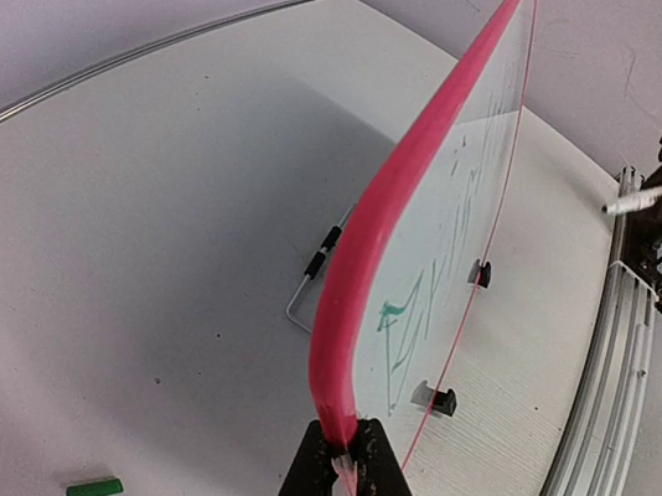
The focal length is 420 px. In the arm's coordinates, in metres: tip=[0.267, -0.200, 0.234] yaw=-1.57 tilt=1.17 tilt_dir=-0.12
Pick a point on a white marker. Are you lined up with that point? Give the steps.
White marker: pixel (645, 199)
Spot straight below the gripper: (259, 487)
Gap right in the image ~ 0.177 m
Gap up in the image ~ 0.121 m
Image right, in the arm's axes = (cos(yaw), sin(yaw)) = (cos(-1.57), sin(-1.57)) = (0.001, -1.000)
Image up, in the arm's axes = (-sin(yaw), cos(yaw)) = (1.000, 0.001)
Move = gap right * image right + gap up * image up = 0.177 * (0.001, -1.000) + 0.121 * (1.000, 0.001) = (0.121, -0.177) m
Target = tip + move = (0.267, -0.200) + (0.121, -0.177) = (0.388, -0.377) m
Length of the move = sqrt(0.121**2 + (-0.177)**2) = 0.214 m
Lined up (within 0.02 m)? 0.214 >= 0.02, so no
